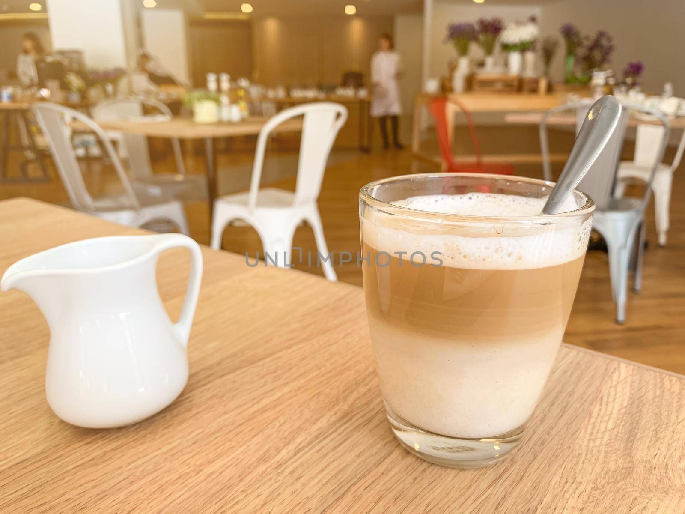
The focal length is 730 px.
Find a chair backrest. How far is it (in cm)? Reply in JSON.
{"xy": [608, 155], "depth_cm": 241.6}
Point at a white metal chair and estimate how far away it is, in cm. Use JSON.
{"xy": [612, 207], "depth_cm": 263.9}
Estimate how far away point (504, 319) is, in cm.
77.1
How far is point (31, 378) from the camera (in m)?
0.895
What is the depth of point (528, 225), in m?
0.756
